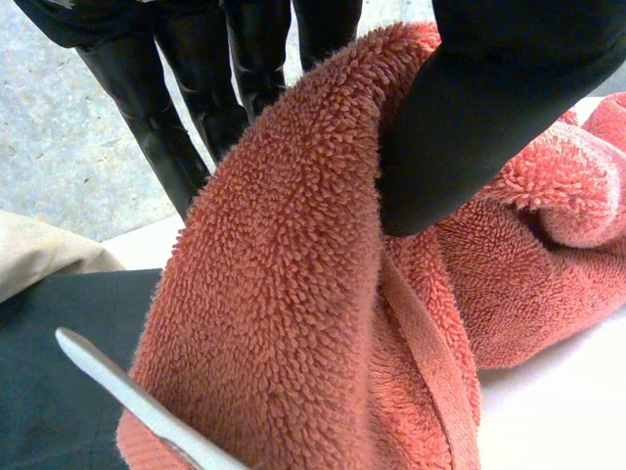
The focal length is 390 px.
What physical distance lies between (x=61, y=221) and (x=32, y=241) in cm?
40.0

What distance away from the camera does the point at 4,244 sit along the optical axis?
22.8 centimetres

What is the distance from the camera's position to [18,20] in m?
0.505

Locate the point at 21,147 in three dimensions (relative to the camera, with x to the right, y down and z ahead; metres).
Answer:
(-0.418, -0.130, 0.543)

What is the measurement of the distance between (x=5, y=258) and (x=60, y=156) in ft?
1.385

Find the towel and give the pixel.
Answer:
(293, 294)

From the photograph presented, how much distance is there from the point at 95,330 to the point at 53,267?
0.174ft

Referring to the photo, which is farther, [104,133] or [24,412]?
[104,133]

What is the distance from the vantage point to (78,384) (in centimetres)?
21.6

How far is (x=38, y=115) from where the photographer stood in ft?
1.777

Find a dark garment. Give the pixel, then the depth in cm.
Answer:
(59,373), 21.7 cm

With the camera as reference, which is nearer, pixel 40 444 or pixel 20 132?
pixel 40 444

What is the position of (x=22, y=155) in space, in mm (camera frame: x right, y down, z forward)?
(-419, -119, 546)

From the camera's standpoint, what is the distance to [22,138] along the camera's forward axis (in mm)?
541

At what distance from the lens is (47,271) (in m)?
0.249

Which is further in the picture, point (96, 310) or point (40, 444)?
point (96, 310)

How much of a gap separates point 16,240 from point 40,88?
1.360 ft

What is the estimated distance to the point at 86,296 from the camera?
254mm

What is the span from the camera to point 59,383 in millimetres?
214
